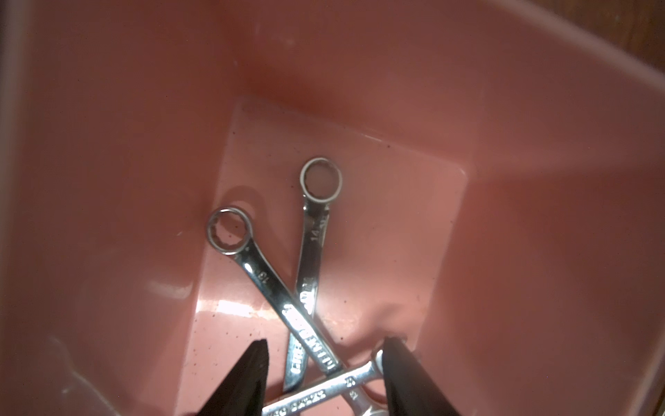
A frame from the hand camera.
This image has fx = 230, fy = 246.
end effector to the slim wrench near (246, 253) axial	36 mm.
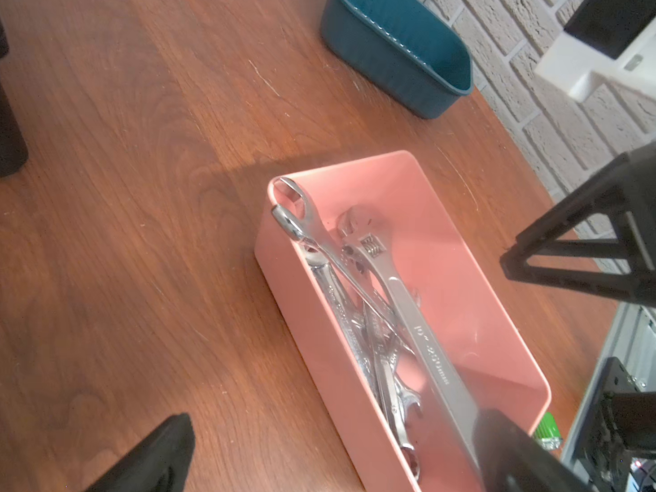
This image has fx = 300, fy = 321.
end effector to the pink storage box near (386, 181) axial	230 mm.
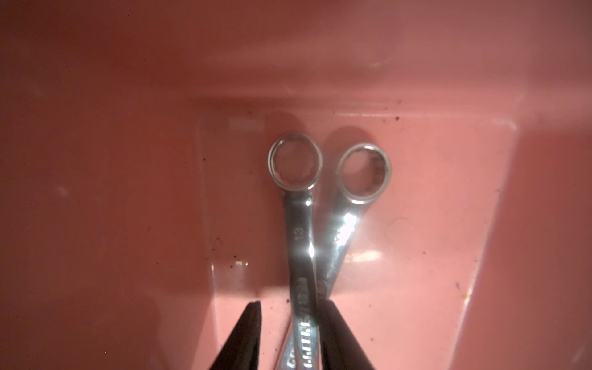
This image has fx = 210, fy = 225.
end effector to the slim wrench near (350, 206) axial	17 mm.
